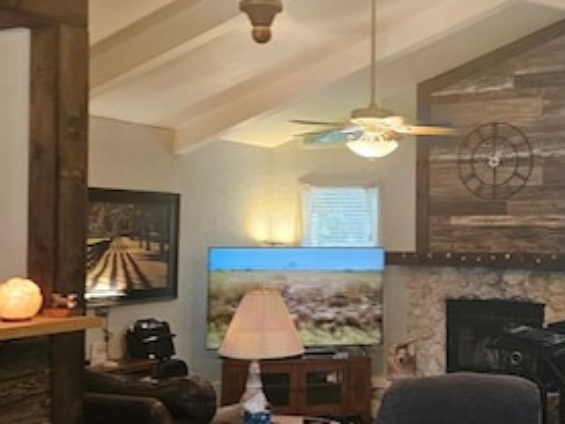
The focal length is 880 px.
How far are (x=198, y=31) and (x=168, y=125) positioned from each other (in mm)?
2181

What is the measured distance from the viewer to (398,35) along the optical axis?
20.7ft

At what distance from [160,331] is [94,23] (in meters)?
2.72

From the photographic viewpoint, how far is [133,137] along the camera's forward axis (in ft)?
23.1

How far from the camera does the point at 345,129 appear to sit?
5290 millimetres

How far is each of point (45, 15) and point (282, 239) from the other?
207 inches

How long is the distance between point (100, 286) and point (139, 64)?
1.98 meters

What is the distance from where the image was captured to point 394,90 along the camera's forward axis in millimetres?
7883

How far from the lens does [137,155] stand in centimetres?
710

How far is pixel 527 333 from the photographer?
6.16 meters

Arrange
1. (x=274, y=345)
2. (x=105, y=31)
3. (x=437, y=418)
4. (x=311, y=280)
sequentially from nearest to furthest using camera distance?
(x=437, y=418) < (x=274, y=345) < (x=105, y=31) < (x=311, y=280)

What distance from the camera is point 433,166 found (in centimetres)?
776

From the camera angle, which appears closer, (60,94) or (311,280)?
(60,94)

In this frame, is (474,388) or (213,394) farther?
(213,394)

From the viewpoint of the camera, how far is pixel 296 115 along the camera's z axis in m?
7.74

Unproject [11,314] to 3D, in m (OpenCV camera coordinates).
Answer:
(-0.96, 0.37, 3.29)

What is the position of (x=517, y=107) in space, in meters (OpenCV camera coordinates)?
(2.01, -0.90, 7.33)

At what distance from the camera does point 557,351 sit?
5.98 m

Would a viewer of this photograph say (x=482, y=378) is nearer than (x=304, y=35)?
Yes

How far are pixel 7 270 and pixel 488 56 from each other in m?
4.97

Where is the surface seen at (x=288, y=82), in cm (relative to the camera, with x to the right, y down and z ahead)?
(5, -101, 685)

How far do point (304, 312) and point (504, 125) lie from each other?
236cm

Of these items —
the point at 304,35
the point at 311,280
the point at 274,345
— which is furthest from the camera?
the point at 311,280
